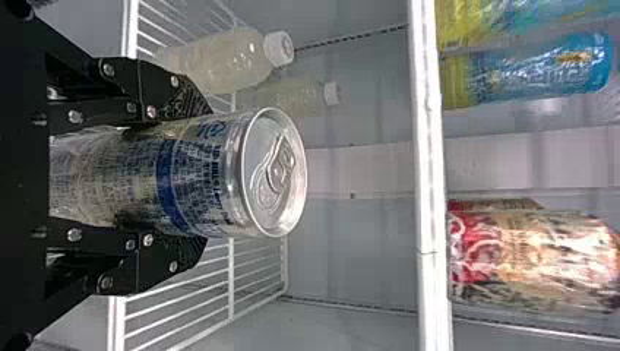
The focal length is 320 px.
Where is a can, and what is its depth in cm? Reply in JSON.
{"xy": [203, 176], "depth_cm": 11.5}
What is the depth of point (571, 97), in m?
0.46
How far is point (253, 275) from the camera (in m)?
0.56
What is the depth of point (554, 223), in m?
0.20
